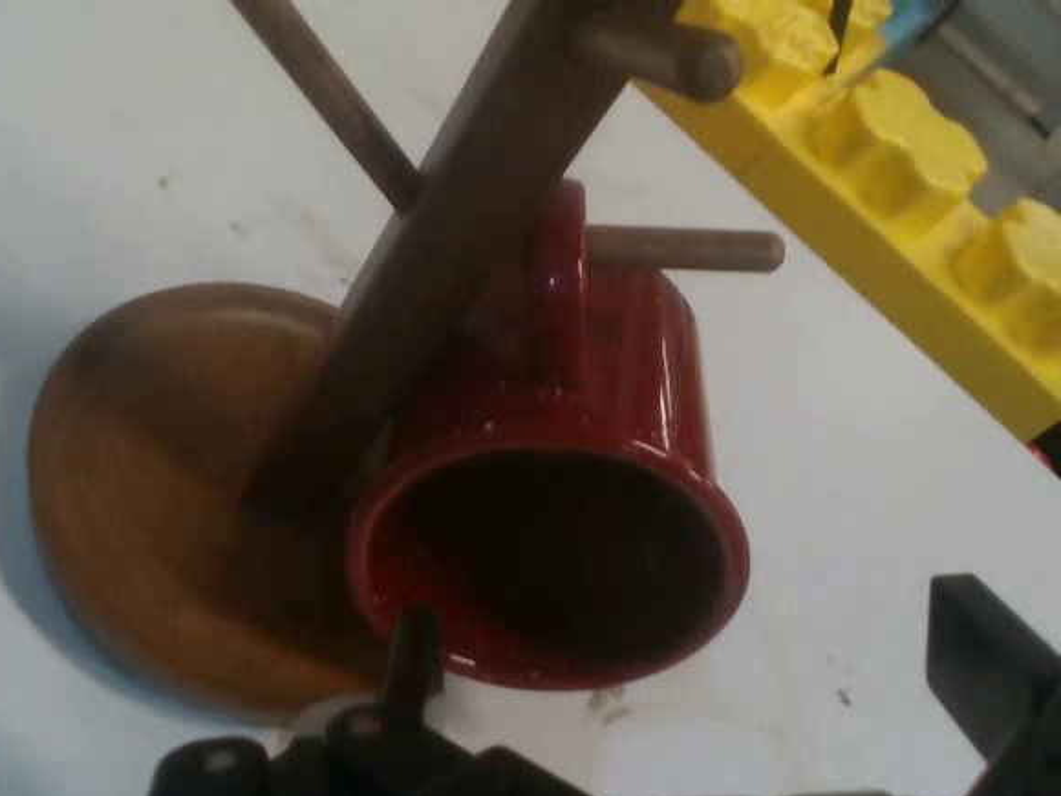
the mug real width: 3.6 inches
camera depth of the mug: 9.6 inches
